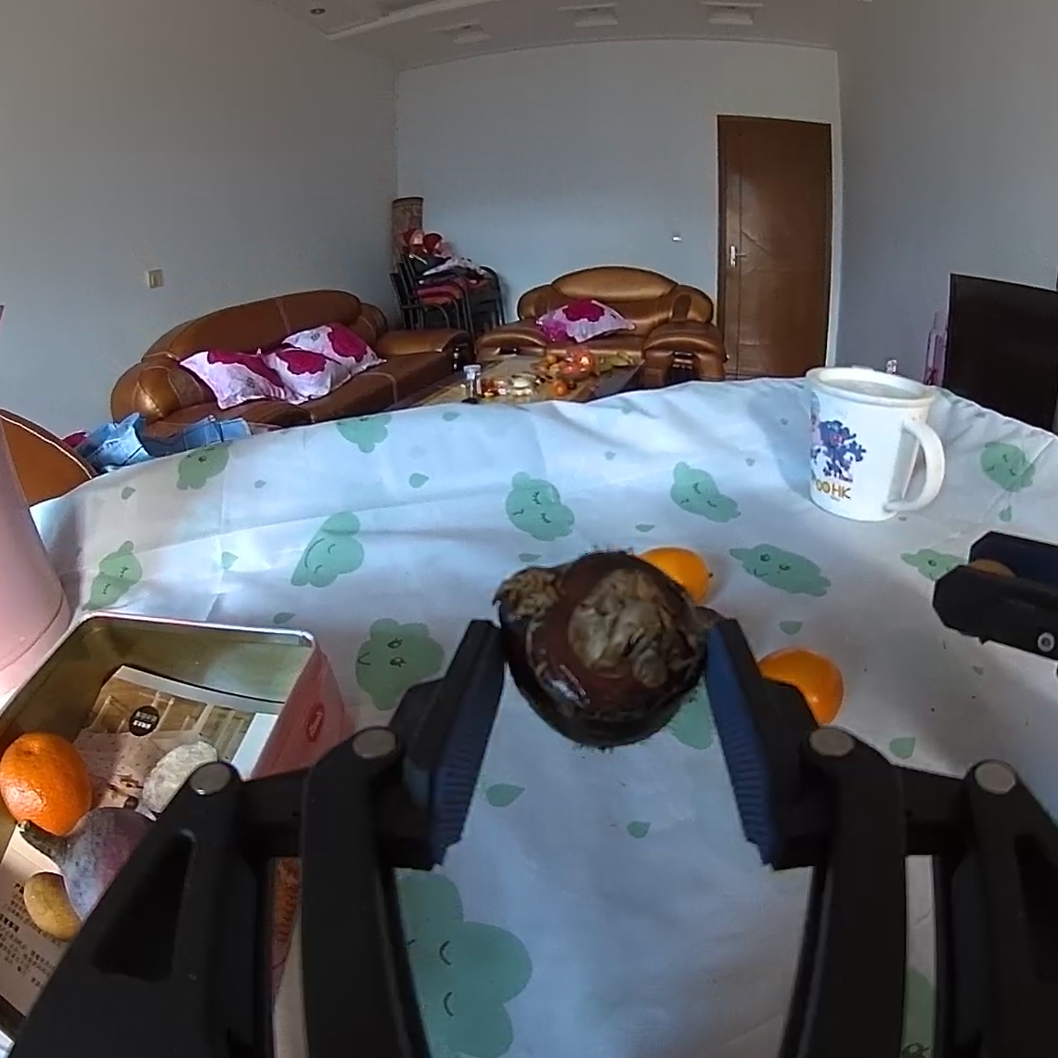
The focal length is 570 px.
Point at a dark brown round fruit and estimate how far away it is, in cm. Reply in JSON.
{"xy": [606, 641], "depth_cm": 10.6}
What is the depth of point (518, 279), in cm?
420.4
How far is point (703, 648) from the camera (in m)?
0.112
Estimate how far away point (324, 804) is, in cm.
6.0
